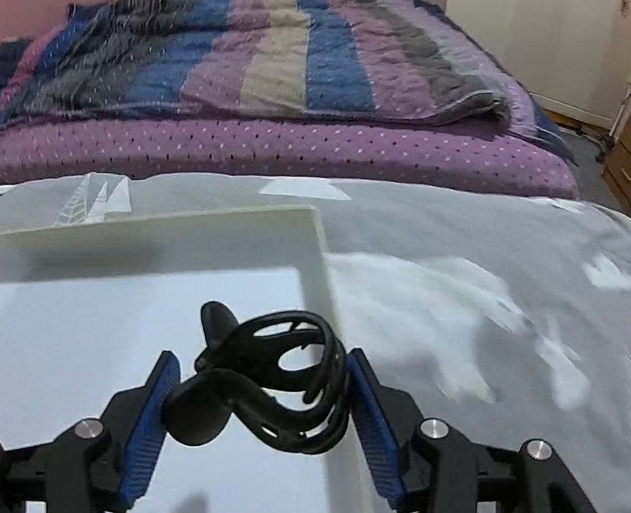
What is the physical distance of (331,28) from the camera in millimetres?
1201

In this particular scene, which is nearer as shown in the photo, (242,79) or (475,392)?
(475,392)

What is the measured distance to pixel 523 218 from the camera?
29.5 cm

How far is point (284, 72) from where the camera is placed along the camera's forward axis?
0.908m

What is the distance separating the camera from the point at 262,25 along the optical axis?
47.45 inches

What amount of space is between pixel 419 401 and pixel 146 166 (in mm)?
830

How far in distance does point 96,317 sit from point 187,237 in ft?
0.259

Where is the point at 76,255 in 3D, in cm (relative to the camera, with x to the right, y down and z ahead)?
(-16.4, -0.1, 22.3)

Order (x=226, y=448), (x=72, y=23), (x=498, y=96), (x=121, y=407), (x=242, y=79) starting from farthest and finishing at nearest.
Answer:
(x=72, y=23), (x=242, y=79), (x=498, y=96), (x=226, y=448), (x=121, y=407)

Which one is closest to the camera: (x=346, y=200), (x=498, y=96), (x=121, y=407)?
(x=121, y=407)

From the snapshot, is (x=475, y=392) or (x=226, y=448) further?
(x=475, y=392)

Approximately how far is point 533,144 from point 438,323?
34.68 inches

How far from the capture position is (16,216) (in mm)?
253

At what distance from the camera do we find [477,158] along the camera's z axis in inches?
32.53

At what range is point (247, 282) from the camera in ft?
0.766

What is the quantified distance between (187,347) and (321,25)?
1372 mm

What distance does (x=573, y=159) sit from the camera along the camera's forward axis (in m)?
0.856

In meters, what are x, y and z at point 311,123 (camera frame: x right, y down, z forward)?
(-0.003, -0.309, 0.838)

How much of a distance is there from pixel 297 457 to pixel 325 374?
102 millimetres

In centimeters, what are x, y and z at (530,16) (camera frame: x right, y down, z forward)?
(132.8, -137.3, 161.0)

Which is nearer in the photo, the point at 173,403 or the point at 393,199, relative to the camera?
the point at 173,403

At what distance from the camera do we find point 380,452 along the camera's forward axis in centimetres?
7.6

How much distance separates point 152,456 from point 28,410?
0.521 ft
